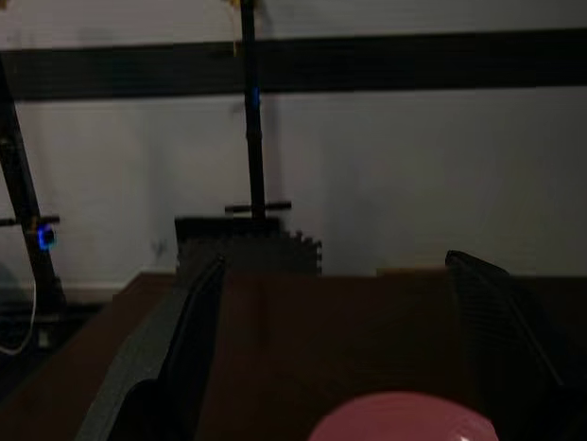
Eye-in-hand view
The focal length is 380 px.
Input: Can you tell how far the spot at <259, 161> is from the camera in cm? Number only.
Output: 128.8
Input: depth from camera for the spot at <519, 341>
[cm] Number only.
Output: 7.4
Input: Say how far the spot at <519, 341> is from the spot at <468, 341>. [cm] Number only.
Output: 2.3
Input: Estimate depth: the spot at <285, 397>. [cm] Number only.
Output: 40.2
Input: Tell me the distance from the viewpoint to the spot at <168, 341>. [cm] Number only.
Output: 7.4
